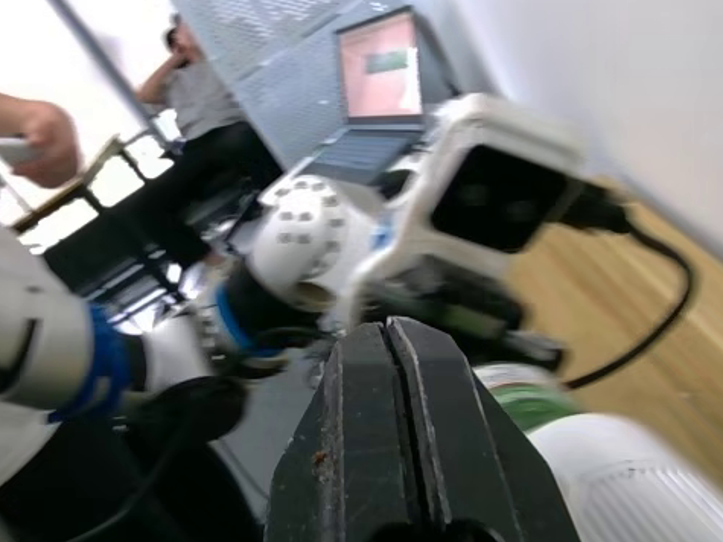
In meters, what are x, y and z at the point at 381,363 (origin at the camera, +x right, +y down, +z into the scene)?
(0.003, 0.012, 0.080)

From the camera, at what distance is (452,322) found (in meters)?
0.20

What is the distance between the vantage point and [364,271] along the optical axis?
0.737ft

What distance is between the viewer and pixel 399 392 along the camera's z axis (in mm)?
75

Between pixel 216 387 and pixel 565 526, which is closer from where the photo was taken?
pixel 565 526

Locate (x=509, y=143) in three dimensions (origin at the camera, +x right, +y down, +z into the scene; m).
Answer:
(0.049, -0.042, 0.201)

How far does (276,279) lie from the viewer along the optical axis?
0.33 metres

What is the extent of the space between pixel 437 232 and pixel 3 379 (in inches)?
9.49

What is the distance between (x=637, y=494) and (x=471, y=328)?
98 millimetres

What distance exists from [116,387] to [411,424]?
1.048ft

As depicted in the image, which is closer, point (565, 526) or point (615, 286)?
point (565, 526)

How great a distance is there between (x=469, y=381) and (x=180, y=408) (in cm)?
32.8

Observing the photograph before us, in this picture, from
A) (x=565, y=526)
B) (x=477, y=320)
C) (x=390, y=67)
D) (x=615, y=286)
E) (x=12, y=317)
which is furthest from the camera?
(x=390, y=67)

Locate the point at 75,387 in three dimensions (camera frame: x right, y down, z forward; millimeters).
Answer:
(-161, 66, 326)

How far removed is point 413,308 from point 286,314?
0.15m

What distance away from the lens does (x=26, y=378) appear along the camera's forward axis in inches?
12.05

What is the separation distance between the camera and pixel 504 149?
0.20 metres

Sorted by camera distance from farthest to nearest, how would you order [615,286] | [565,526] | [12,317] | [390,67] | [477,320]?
[390,67]
[615,286]
[12,317]
[477,320]
[565,526]

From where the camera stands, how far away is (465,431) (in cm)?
6.8

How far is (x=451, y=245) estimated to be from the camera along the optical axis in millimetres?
217

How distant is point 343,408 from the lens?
0.07 meters

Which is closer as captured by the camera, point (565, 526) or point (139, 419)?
point (565, 526)

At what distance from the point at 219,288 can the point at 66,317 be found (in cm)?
8.7
